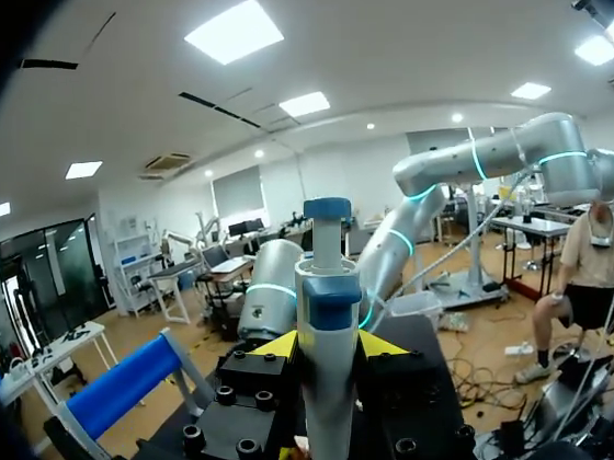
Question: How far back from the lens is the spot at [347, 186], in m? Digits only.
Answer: 5.2

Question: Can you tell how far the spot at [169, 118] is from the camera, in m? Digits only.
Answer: 2.2

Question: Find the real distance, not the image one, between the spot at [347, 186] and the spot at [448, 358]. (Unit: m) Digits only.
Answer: 4.4

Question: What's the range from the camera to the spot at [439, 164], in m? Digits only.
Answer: 0.5

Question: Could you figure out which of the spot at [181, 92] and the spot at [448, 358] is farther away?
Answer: spot at [181, 92]

